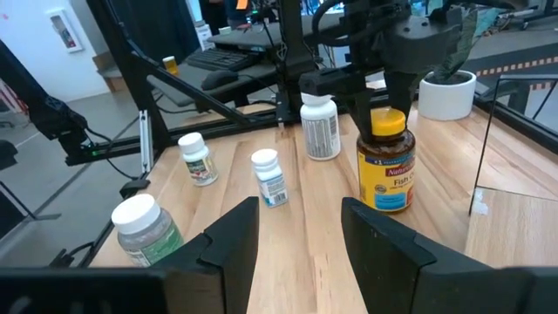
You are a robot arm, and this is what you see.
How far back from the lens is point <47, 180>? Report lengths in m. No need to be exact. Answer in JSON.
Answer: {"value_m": 2.66}
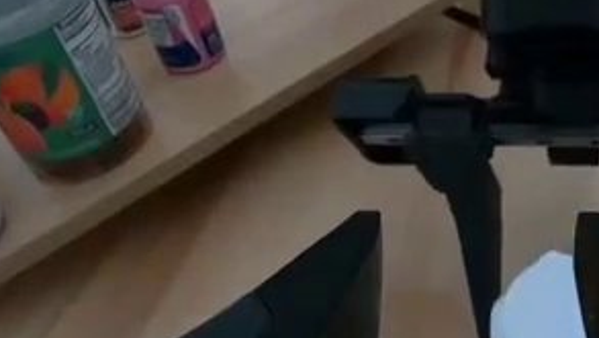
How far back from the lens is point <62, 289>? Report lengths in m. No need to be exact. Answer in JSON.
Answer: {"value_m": 0.37}
